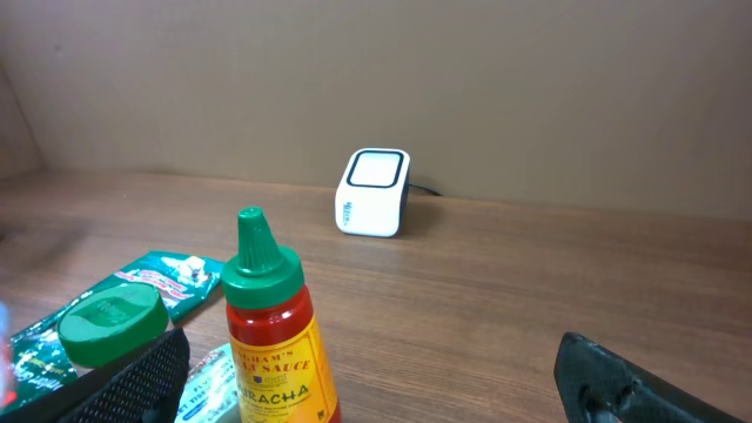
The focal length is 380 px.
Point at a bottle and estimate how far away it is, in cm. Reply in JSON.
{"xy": [286, 381], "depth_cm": 19.7}
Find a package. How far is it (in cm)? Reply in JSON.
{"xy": [209, 391], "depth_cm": 26.2}
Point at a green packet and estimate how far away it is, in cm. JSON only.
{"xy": [183, 275], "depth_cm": 42.5}
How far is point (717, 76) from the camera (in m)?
0.471
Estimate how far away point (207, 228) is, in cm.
57.3
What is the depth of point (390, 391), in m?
0.300
